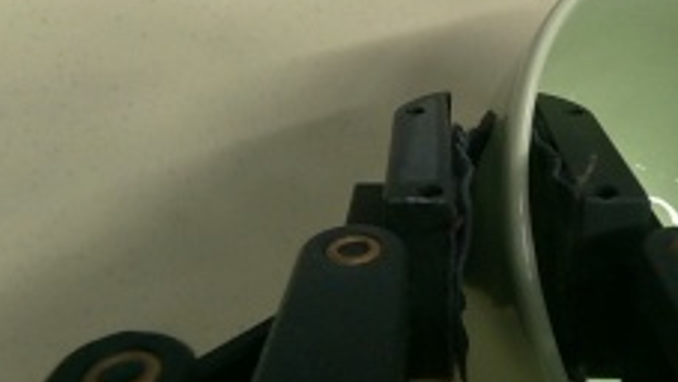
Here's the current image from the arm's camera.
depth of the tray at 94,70 About 13.1 centimetres from the camera.
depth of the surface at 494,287 About 8.8 centimetres from the camera.
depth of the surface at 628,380 About 7.5 centimetres from the camera.
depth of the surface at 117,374 About 6.6 centimetres from the camera.
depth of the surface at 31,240 About 11.8 centimetres from the camera.
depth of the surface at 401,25 About 16.0 centimetres from the camera.
